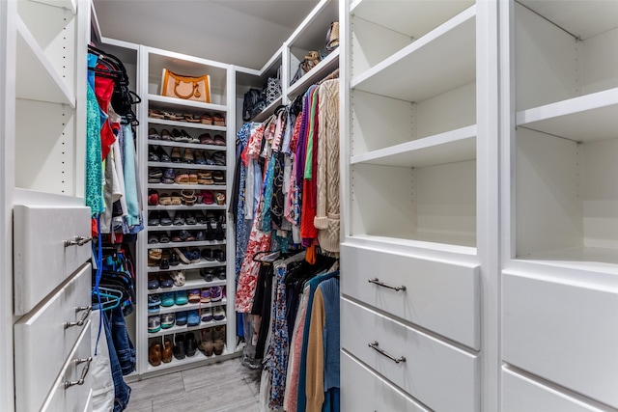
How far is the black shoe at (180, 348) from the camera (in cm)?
227.3
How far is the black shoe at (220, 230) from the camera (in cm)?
238.9
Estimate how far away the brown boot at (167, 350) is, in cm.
222.7
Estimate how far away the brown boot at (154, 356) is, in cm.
218.0
